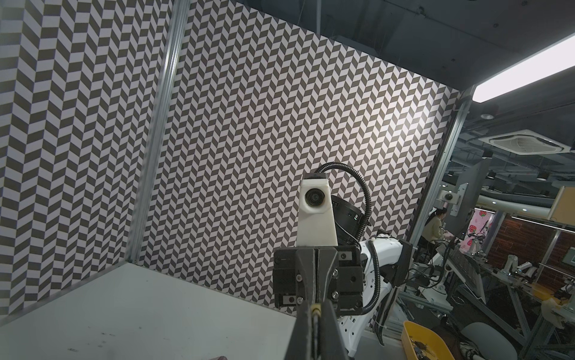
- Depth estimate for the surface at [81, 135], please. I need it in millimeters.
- 507 mm
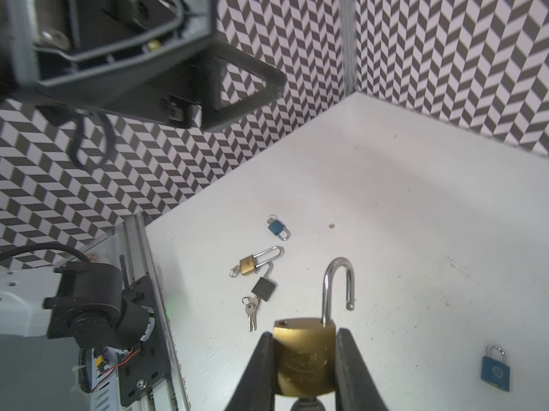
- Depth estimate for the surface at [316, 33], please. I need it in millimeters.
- 639 mm
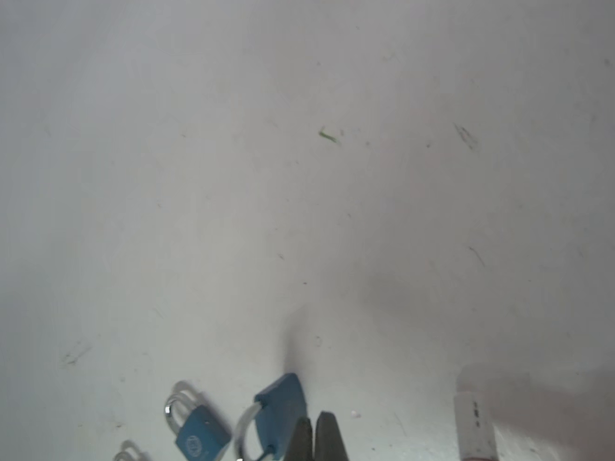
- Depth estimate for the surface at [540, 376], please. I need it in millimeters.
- 102 mm
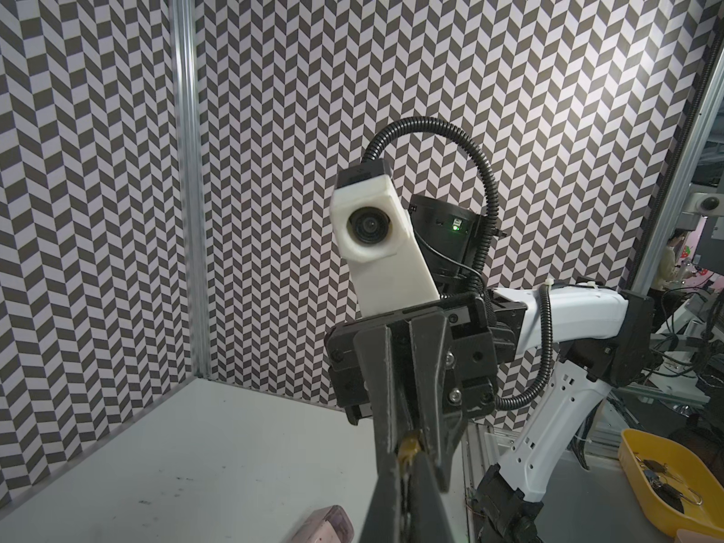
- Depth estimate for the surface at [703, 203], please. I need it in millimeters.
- 509 mm
